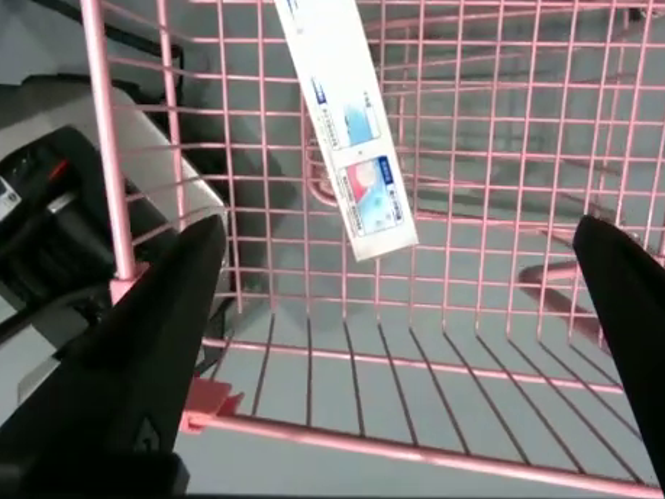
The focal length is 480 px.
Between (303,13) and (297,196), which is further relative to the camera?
(297,196)

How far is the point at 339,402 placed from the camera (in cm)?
100.3

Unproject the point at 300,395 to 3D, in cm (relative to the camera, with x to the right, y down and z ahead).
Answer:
(-6.8, 30.7, 100.8)

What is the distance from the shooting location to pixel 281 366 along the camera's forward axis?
3.258 feet

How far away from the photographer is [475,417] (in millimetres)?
985

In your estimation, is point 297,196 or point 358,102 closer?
point 358,102

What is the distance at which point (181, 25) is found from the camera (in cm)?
89.9

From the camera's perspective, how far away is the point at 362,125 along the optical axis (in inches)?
10.82

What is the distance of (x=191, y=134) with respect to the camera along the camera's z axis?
0.923 meters

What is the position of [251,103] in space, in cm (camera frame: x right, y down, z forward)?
(-15.7, -28.0, 93.1)

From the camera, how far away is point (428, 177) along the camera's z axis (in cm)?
89.5

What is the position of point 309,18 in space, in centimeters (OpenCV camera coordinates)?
(-1.4, -13.2, 27.4)

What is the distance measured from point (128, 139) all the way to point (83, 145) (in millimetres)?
69

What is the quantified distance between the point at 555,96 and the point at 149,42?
2.449ft

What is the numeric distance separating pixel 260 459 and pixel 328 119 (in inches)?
37.69

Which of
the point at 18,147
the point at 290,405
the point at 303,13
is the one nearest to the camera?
the point at 303,13

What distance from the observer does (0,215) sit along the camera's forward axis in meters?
0.820

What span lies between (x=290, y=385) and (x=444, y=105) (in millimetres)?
638

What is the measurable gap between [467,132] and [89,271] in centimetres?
72.6

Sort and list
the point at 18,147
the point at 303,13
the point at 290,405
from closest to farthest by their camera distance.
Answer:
the point at 303,13, the point at 18,147, the point at 290,405

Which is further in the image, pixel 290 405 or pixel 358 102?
pixel 290 405

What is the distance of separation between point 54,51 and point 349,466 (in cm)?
102.0

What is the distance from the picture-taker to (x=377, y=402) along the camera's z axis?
0.989 meters
